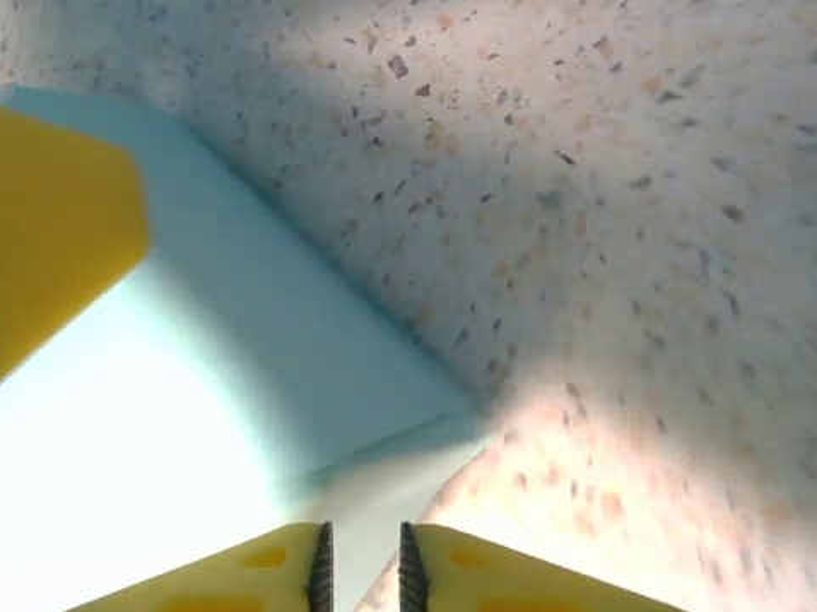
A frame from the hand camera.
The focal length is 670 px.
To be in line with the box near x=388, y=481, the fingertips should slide 0.004 metres right.
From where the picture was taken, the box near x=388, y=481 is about 0.114 metres away.
